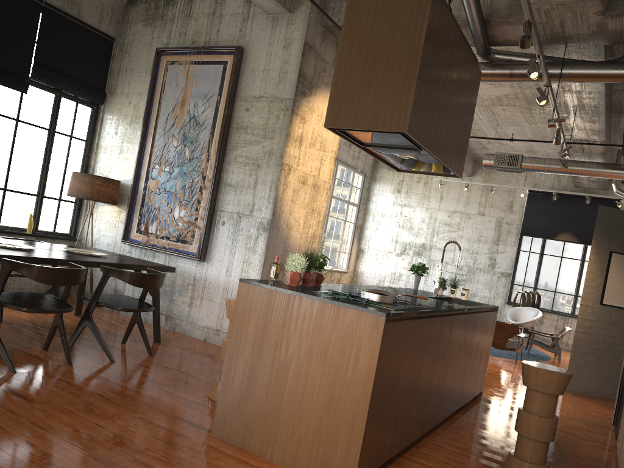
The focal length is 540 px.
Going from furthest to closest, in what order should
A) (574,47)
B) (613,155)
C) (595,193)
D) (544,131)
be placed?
(595,193) → (613,155) → (544,131) → (574,47)

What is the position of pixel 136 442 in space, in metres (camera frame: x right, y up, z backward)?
(-1.26, -1.37, -3.88)

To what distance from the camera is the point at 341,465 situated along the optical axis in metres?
3.71

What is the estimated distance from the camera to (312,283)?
4926 millimetres

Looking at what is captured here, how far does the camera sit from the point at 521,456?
451 centimetres

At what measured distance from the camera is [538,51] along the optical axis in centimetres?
515

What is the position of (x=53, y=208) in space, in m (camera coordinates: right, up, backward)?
(-4.15, 0.69, -8.67)

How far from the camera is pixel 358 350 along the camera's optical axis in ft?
12.2

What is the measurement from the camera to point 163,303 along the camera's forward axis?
319 inches

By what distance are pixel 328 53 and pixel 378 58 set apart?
425 centimetres

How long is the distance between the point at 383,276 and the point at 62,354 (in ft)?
44.6

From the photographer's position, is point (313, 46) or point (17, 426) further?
point (313, 46)

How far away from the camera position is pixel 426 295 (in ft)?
22.0

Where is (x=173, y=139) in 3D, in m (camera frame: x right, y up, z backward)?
(-2.09, 1.69, -8.18)

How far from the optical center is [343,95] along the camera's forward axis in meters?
4.00

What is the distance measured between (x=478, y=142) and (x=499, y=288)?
4540 mm

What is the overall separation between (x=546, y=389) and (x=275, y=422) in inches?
87.8

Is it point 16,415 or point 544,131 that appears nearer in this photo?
point 16,415

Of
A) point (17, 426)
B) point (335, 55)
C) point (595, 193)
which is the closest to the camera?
point (17, 426)

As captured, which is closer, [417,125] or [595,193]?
[417,125]

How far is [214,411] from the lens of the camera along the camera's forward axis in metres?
4.83

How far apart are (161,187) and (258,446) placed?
519cm

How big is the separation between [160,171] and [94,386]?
4.16m
